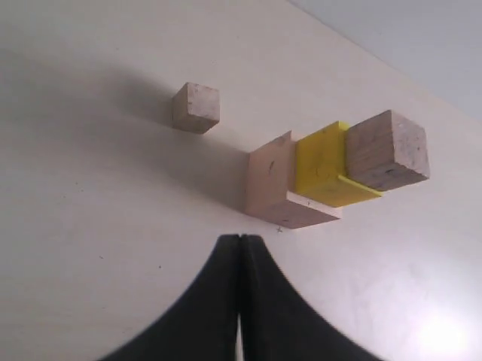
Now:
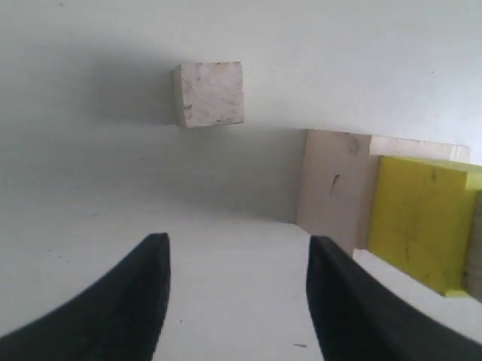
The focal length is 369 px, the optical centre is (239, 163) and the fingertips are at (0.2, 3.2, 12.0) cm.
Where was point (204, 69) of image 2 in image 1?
[199, 87]
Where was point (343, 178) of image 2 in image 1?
[276, 161]
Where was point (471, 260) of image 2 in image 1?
[347, 158]
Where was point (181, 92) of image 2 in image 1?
[186, 95]
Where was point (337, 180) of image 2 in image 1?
[273, 165]
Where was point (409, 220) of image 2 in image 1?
[315, 158]
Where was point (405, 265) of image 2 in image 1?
[317, 179]
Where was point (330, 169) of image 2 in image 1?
[267, 162]
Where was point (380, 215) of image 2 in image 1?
[300, 168]
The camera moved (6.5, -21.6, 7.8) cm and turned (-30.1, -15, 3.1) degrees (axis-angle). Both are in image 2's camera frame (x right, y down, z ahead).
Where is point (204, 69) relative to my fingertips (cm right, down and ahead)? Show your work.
In image 1: (199, 87)
Lens distortion: small
Corrected for the turn = (199, 87) rotated by (30.1, 15, -3.1) degrees = (290, -168)
Shift in y = -168 − 69 = -237 px
Pixels from centre = -168 − 163 = -331 px
Depth = (focal length × move down − pixels from centre × move ahead) / shift = (369 × (-21.6) − (-331) × 7.8) / (-237) = (-7970.4 − (-2581.8)) / (-237) = -5388.6 / (-237) = 22.7 cm
Right of the camera = (x − centre x) × depth / focal length = (204 − 239) × 22.7 / 369 = -2.2 cm
Down from the camera = (y − centre y) × depth / focal length = (69 − 163) × 22.7 / 369 = -5.8 cm
From the fingertips = (right, down, depth) − fingertips = (-2.2, -5.8, 22.7) − (0.2, 3.2, 12.0) = (-2.4, -9.0, 10.7) cm
If I closed now, would that point be between the fingertips? no
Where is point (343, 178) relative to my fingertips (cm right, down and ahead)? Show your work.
In image 1: (276, 161)
Lens distortion: small
Corrected for the turn = (276, 161) rotated by (30.1, 15, -3.1) degrees = (390, -69)
Shift in y = -69 − 178 = -247 px
Pixels from centre = -69 − 163 = -232 px
Depth = (focal length × move down − pixels from centre × move ahead) / shift = (369 × (-21.6) − (-232) × 7.8) / (-247) = (-7970.4 − (-1809.6)) / (-247) = -6160.8 / (-247) = 24.9 cm
Right of the camera = (x − centre x) × depth / focal length = (343 − 239) × 24.9 / 369 = 7.0 cm
Down from the camera = (y − centre y) × depth / focal length = (178 − 163) × 24.9 / 369 = 1.0 cm
From the fingertips = (right, down, depth) − fingertips = (7.0, 1.0, 24.9) − (0.2, 3.2, 12.0) = (6.8, -2.2, 12.9) cm
If I closed now, would that point be between the fingertips? no
